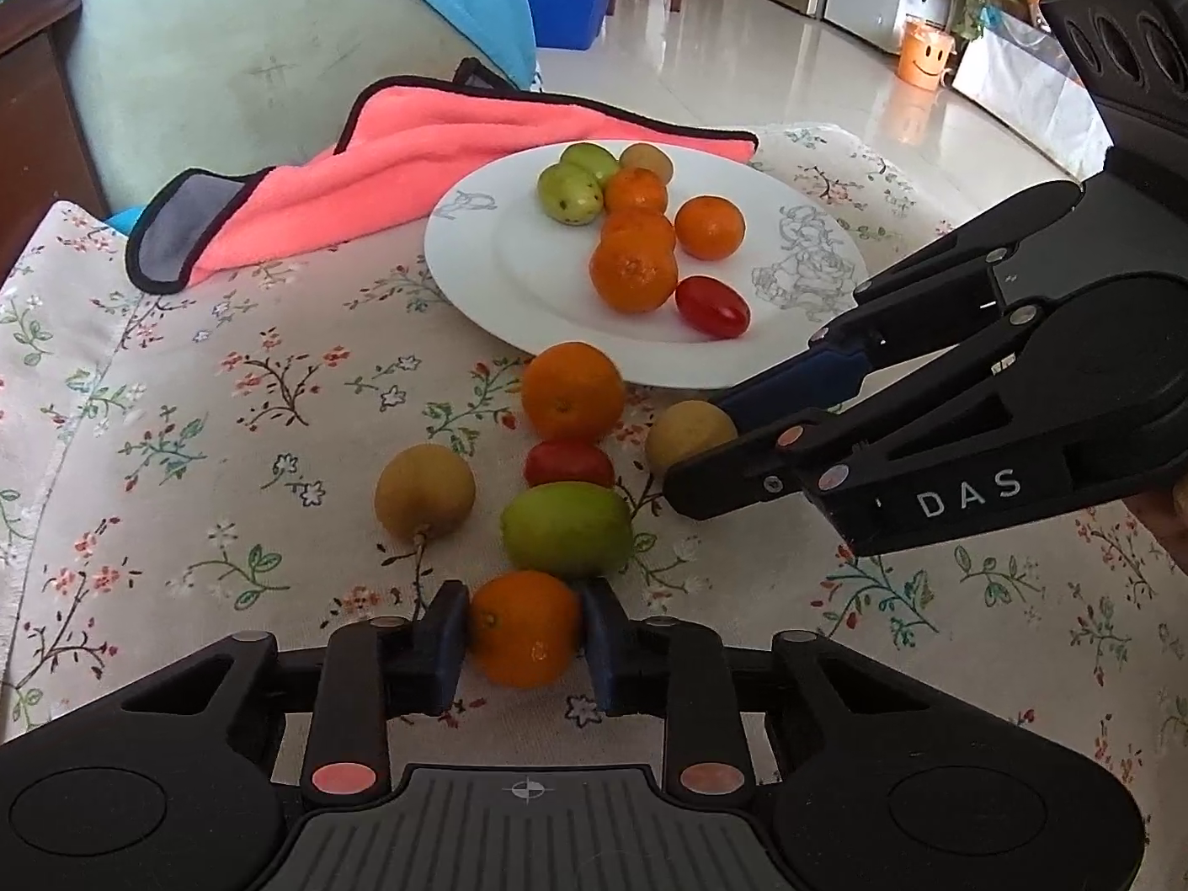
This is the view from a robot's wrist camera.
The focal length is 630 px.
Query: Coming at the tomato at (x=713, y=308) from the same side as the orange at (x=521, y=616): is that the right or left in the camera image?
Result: left
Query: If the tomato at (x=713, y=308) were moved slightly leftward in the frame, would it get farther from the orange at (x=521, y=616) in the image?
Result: no
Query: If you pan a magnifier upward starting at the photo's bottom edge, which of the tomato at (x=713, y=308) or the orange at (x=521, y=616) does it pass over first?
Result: the orange
